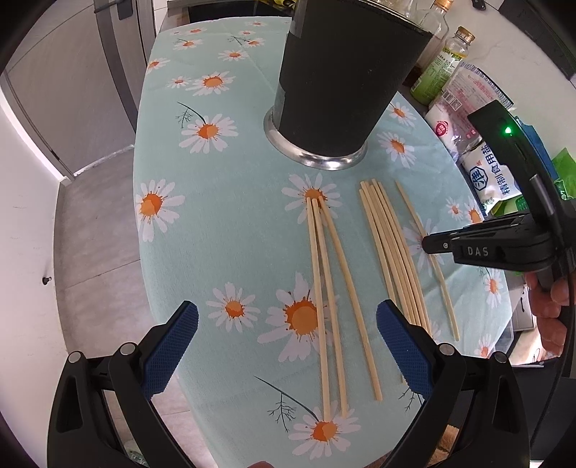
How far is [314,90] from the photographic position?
0.14m

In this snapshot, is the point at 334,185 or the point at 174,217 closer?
the point at 174,217

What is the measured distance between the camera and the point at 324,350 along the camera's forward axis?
15.5 centimetres

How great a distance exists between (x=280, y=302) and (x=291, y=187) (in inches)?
3.97

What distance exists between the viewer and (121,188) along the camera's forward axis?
40.89 inches

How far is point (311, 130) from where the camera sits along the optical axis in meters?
0.18

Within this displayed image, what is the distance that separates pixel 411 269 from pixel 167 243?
220 mm

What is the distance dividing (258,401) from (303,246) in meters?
0.13

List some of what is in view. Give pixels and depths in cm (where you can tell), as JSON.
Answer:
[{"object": "floor", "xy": [97, 230]}, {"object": "daisy-print tablecloth", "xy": [223, 223], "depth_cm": 17.4}]

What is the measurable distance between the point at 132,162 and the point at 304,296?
4.851ft

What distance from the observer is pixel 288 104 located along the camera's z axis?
0.17 metres

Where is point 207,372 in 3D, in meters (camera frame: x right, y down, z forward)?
(-0.060, 0.097, 0.135)

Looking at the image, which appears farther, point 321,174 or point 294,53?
point 321,174

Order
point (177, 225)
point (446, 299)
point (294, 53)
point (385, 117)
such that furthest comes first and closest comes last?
point (385, 117) → point (446, 299) → point (177, 225) → point (294, 53)

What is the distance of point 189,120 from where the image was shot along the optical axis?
0.670 ft

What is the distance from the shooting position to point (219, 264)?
0.16 m

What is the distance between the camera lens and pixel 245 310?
15.6cm

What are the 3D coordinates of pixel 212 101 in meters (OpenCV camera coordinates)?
(-0.093, -0.168, 0.219)
